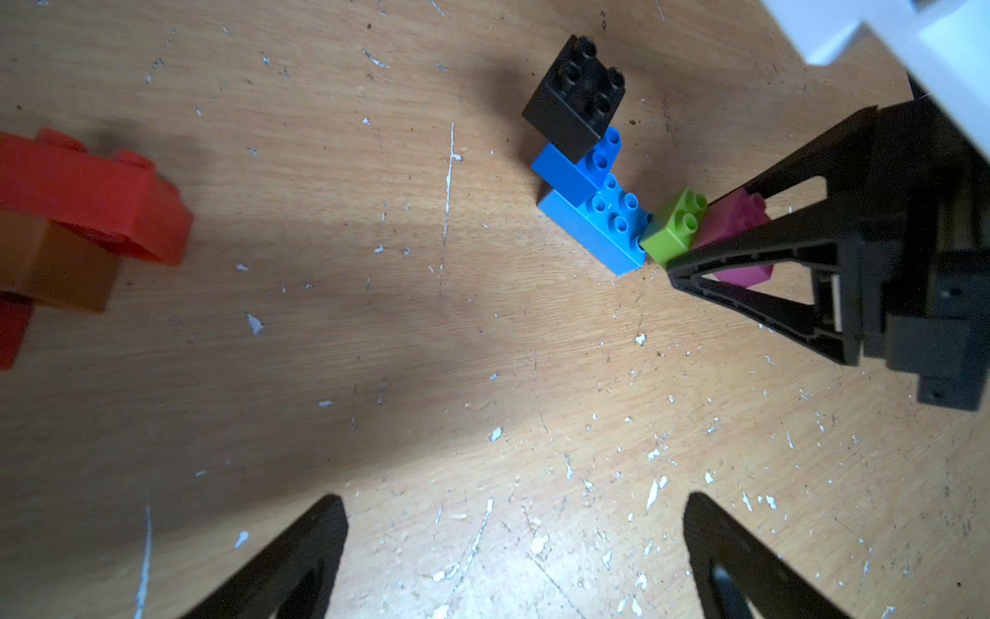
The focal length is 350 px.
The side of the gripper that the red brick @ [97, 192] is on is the left.
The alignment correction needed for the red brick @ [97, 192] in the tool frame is 11 cm left and 7 cm up.
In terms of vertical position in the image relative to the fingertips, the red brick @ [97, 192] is further up.
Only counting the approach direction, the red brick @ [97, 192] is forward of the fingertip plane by 4 cm.
